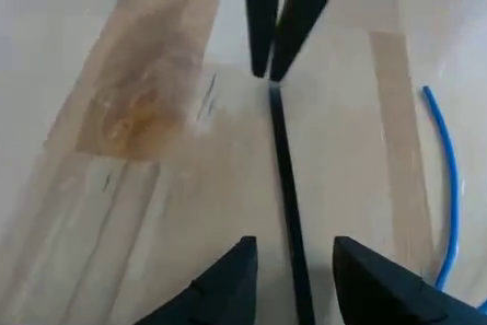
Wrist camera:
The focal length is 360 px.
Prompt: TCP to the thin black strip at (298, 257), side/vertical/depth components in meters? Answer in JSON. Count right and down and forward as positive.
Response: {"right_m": -0.003, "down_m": 0.001, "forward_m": 0.000}

